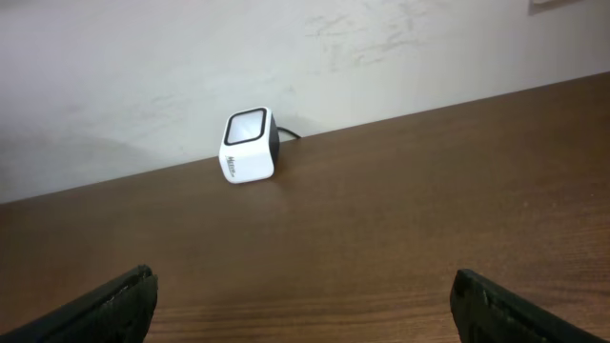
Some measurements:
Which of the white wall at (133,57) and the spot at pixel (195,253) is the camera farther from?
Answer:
white wall at (133,57)
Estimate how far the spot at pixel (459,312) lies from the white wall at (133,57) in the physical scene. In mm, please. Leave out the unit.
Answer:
663
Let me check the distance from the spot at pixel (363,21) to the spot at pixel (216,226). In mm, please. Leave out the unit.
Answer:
414
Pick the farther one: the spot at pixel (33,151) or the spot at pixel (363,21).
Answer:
spot at pixel (33,151)
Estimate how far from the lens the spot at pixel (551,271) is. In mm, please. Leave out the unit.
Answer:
253
